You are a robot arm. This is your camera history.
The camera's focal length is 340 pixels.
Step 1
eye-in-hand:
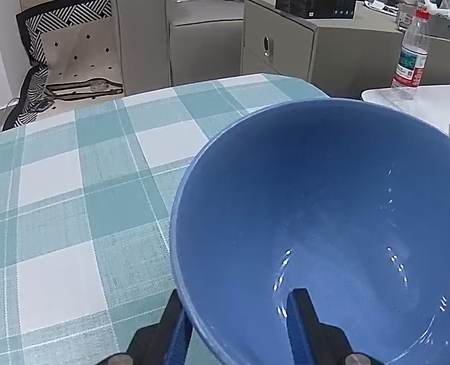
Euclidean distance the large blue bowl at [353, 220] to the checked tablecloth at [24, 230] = 28.9 cm
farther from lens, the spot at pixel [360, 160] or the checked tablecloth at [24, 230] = The checked tablecloth at [24, 230]
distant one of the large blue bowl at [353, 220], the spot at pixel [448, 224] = The large blue bowl at [353, 220]
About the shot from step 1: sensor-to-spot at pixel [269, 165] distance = 18.0 cm
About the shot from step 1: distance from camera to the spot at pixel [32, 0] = 144.3 cm
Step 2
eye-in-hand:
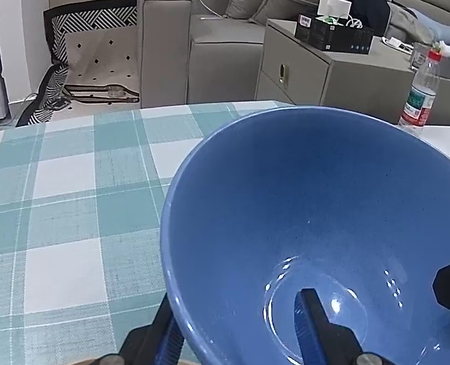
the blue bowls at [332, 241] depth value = 19.4 cm
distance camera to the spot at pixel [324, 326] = 9.1 cm
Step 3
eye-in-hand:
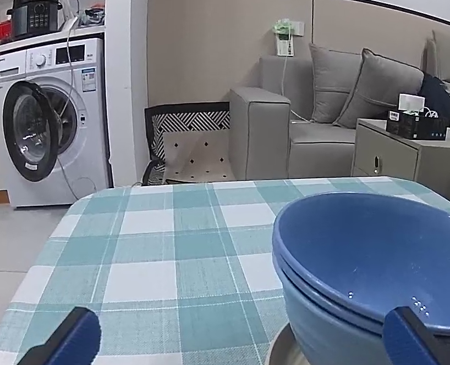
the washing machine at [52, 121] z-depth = 128.3 cm
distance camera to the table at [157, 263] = 37.5 cm
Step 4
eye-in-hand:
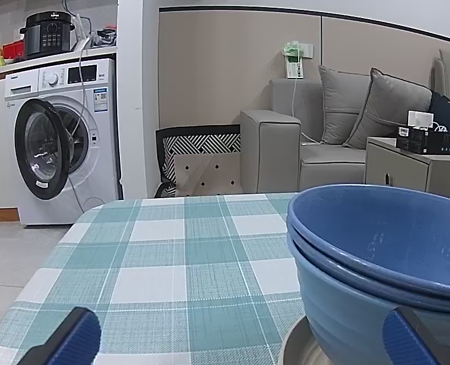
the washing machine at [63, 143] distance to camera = 131.4 cm
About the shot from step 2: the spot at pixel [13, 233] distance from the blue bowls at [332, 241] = 30.1 cm
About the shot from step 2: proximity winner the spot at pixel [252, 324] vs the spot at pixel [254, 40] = The spot at pixel [252, 324]
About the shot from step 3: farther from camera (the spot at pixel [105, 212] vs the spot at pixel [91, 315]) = The spot at pixel [105, 212]
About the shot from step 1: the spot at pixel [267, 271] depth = 17.1 cm
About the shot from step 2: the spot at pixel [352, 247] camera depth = 19.1 cm
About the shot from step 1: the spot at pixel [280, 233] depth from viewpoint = 18.5 cm
